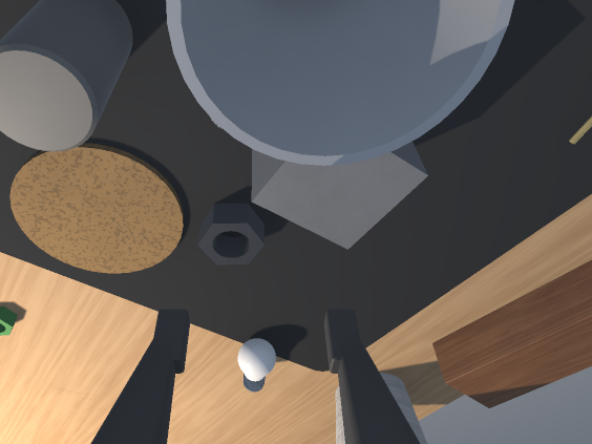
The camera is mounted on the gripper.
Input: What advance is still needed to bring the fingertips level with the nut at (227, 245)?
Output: around 4.2 in
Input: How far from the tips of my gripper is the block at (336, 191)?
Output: around 2.9 in
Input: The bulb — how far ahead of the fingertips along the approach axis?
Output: around 3.4 in
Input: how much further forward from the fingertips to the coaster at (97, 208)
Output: around 4.3 in
